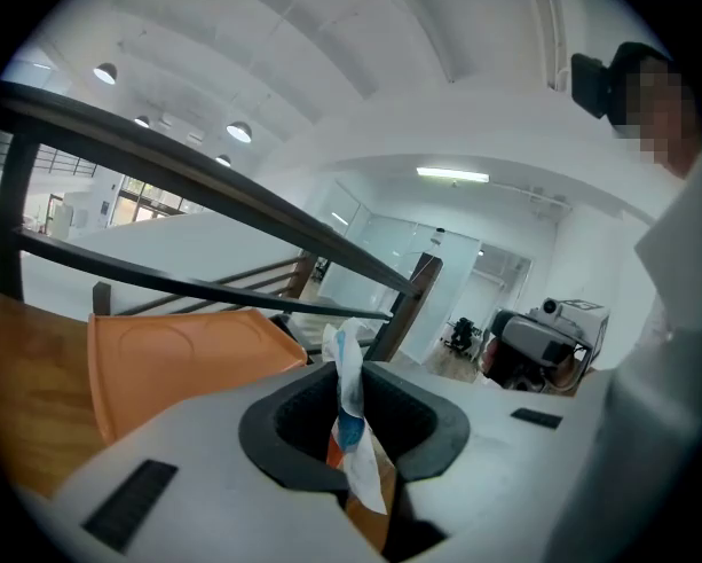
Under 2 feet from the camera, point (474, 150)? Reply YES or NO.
NO.
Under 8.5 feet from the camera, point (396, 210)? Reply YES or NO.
NO.
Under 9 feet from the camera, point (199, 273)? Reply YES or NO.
YES.
